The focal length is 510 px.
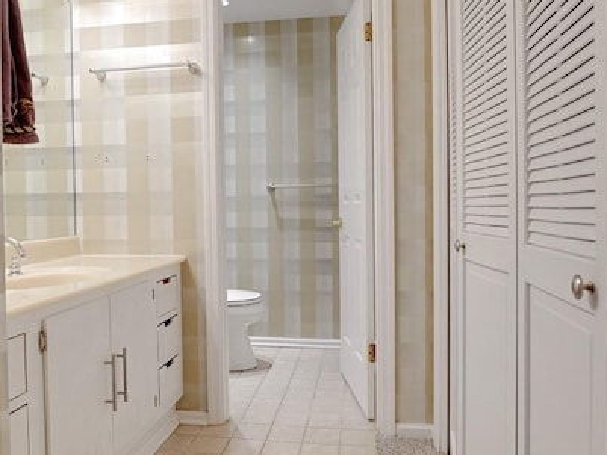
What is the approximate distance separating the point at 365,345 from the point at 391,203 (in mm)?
717

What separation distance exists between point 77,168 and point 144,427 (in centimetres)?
130

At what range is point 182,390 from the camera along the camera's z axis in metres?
2.43

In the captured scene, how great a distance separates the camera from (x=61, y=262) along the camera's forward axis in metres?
2.29

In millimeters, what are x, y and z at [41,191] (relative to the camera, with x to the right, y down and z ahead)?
(-1201, -167, 2281)

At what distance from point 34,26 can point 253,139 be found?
1.81 metres

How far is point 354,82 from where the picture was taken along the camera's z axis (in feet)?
8.66

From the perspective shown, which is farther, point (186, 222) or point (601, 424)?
point (186, 222)

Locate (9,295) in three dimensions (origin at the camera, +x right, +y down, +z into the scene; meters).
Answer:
(-0.86, 0.20, 1.45)

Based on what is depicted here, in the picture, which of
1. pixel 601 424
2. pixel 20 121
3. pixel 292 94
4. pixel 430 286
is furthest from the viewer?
pixel 292 94

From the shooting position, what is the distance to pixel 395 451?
2.19 meters

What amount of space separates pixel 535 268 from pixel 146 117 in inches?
77.0

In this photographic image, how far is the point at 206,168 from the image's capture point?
2388 mm

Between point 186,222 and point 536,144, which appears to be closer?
point 536,144

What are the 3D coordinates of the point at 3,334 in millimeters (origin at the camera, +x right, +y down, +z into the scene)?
(-251, 90, 417)

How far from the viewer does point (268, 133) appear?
149 inches

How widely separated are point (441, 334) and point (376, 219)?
1.87 ft

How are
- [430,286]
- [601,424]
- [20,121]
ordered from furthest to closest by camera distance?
[430,286] > [20,121] > [601,424]

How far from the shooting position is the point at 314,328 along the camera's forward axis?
3800 millimetres

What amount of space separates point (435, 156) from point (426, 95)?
0.28m

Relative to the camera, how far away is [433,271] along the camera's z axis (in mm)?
2292

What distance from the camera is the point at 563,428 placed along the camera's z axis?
0.92 m
